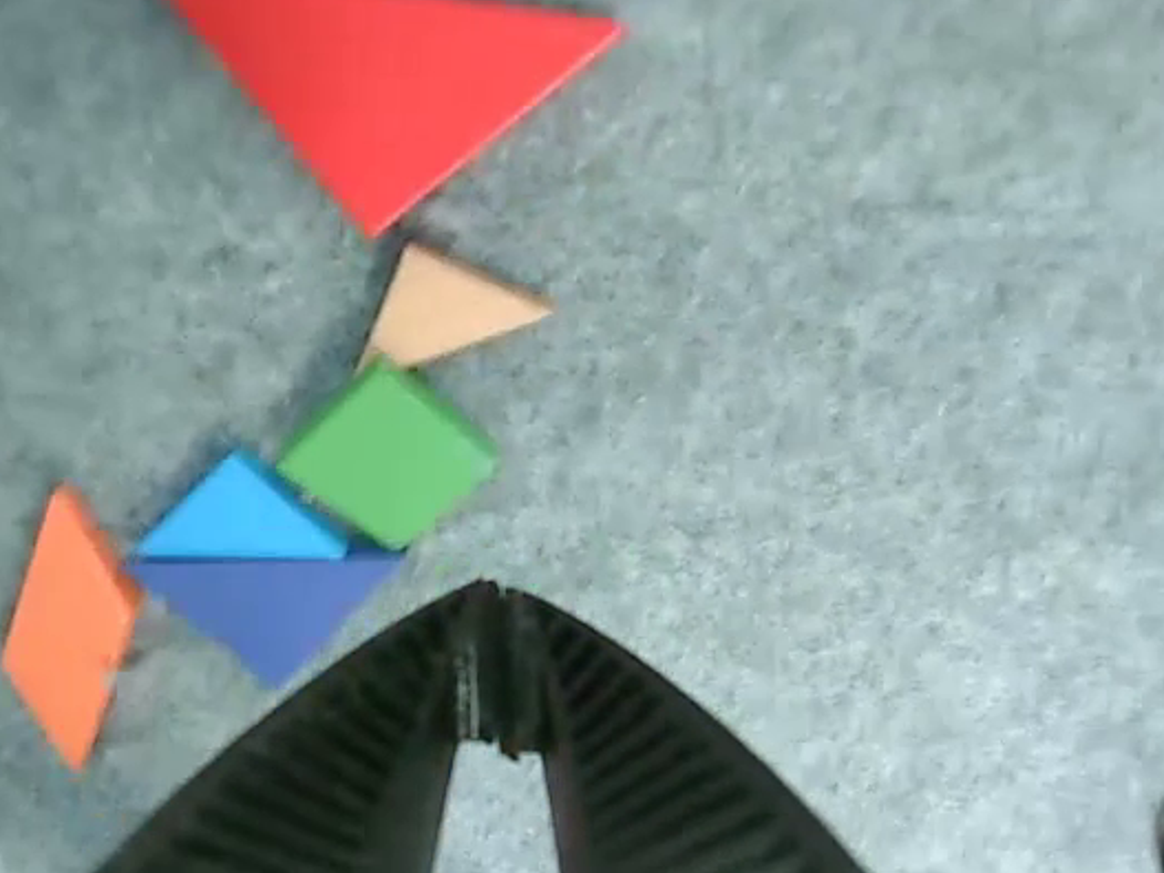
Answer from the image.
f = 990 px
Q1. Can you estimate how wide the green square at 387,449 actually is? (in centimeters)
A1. 3.6 centimeters.

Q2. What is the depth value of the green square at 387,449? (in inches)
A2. 8.6 inches.

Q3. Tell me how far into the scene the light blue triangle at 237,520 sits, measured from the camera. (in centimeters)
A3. 22.7 centimeters.

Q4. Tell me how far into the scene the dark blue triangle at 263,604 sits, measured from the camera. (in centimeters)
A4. 23.5 centimeters.

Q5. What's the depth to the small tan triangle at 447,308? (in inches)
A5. 8.4 inches.

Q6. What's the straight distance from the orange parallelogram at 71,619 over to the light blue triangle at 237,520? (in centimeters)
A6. 4.8 centimeters.

